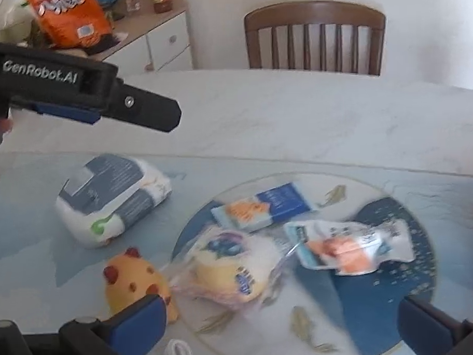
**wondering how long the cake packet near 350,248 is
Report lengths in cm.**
around 10.4 centimetres

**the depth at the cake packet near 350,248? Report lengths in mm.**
333 millimetres or so.

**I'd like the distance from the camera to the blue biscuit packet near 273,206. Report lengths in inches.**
Looks like 15.1 inches.

